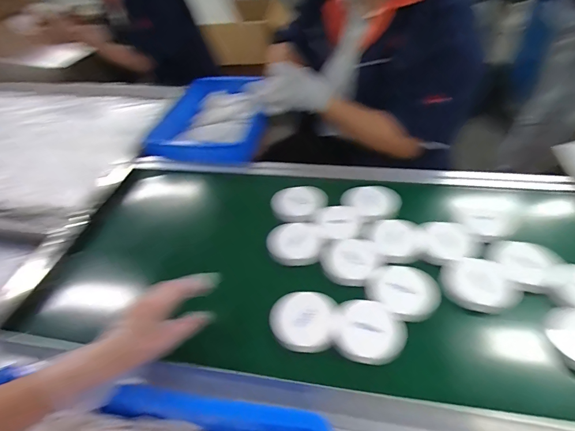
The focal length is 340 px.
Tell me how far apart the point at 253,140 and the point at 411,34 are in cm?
39.3

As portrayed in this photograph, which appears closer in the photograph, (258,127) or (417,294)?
(417,294)

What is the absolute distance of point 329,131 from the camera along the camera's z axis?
0.90 metres

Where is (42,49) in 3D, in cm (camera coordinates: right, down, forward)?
(-94.8, -64.3, 130.9)

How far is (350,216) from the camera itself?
1.907ft

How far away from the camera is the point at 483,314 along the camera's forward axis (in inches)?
18.00

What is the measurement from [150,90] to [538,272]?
1.09m

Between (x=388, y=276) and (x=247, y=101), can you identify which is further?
(x=247, y=101)

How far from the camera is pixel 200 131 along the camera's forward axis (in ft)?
3.06

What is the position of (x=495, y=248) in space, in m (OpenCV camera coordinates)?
(0.315, 0.049, 0.511)

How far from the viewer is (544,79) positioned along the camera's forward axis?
1432 mm

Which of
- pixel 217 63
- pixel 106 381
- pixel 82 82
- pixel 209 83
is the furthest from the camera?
pixel 217 63

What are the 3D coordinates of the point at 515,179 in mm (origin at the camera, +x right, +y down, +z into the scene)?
(435, -69, 646)

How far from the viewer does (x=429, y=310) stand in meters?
0.45

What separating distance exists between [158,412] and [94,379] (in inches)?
3.22

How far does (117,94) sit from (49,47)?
47.2 cm

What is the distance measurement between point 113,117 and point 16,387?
36.07 inches

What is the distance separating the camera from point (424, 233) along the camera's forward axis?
1.748 ft

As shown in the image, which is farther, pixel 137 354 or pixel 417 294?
pixel 417 294

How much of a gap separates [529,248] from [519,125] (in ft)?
4.52

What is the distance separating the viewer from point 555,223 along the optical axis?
556 mm

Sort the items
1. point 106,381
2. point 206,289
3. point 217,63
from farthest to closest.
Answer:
point 217,63 > point 206,289 > point 106,381

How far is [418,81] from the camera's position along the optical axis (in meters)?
0.67
